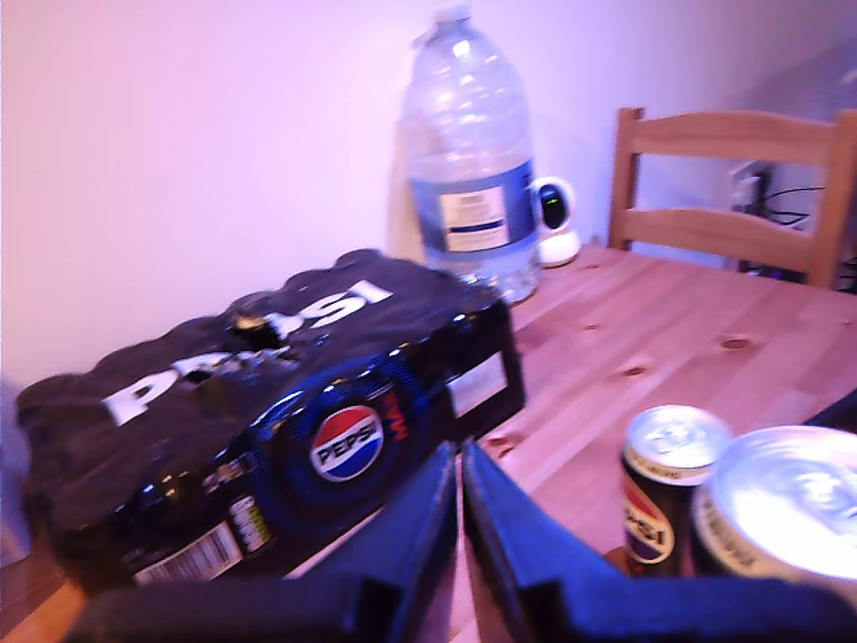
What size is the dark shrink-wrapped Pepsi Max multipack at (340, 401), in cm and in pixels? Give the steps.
Real size ≈ 37.2 cm
Endpoints: (43, 526), (510, 331)
Size in pixels = sqrt((510 - 43)^2 + (526 - 331)^2) = 506 px
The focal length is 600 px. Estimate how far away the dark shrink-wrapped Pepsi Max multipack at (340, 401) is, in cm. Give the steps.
Depth = focal length * real size / size in pixels = 600 * 37.2 / 506 = 44.1 cm
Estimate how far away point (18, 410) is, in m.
0.509
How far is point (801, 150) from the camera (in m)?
0.728
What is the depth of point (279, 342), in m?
0.532
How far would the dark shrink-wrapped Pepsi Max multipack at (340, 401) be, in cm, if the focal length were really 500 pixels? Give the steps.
Depth = focal length * real size / size in pixels = 500 * 37.2 / 506 = 36.8 cm
